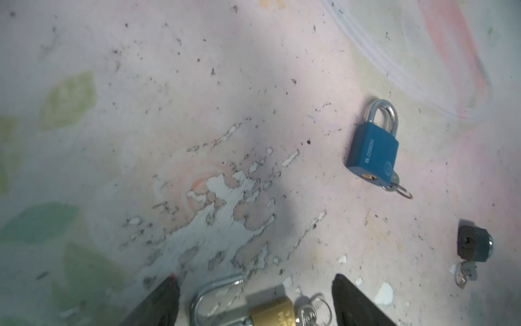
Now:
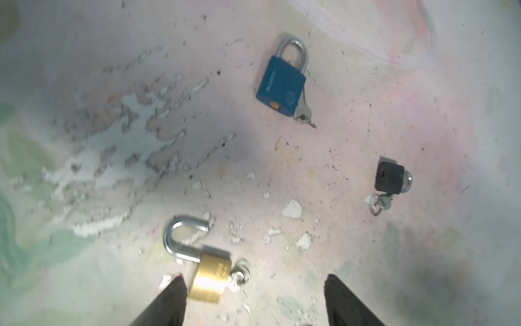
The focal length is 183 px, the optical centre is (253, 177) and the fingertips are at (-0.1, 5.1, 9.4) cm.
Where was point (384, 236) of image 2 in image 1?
[470, 310]
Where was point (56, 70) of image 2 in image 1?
[133, 156]
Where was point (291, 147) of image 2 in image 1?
[379, 220]
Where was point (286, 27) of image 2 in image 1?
[370, 88]
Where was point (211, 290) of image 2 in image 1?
out of view
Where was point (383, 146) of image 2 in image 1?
[460, 206]
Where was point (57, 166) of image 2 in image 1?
[126, 282]
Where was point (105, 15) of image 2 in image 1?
[194, 86]
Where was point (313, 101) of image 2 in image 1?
[398, 165]
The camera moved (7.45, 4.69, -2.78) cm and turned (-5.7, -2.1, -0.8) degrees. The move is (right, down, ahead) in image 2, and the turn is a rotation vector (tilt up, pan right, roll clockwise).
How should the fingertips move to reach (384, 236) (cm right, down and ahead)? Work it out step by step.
In image 1: (470, 310)
Lens distortion: small
With the camera's turn undone = (470, 310) rotated by (5.7, 2.1, 0.8) degrees = (470, 292)
Shift in x = 470 - 384 = 86 px
Pixels from centre = 470 - 253 = 217 px
Depth = (focal length × move right - pixels from centre × move ahead) / shift = (183 × 7.45 - 217 × (-2.78)) / 86 = (1363.35 - (-603.26)) / 86 = 1966.61 / 86 = 22.9 cm
Right of the camera ≈ 16.6 cm
Down from the camera ≈ 6.8 cm
From the fingertips = (right, down, depth) - fingertips = (16.6, 6.8, 22.9) - (-0.1, 5.1, 9.4) = (16.7, 1.7, 13.5) cm
Is that point where the fingertips would close? no
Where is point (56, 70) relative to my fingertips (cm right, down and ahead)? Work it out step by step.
In image 1: (133, 156)
Lens distortion: small
With the camera's turn undone = (133, 156) rotated by (5.7, 2.1, 0.8) degrees = (141, 136)
Shift in x = 141 - 56 = 85 px
Pixels from centre = 141 - 253 = -112 px
Depth = (focal length × move right - pixels from centre × move ahead) / shift = (183 × 7.45 - (-112) × (-2.78)) / 85 = (1363.35 - 311.36) / 85 = 1051.99 / 85 = 12.4 cm
Right of the camera ≈ -13.3 cm
Down from the camera ≈ -6.9 cm
From the fingertips = (right, down, depth) - fingertips = (-13.3, -6.9, 12.4) - (-0.1, 5.1, 9.4) = (-13.2, -12.0, 3.0) cm
Is that point where the fingertips would close? no
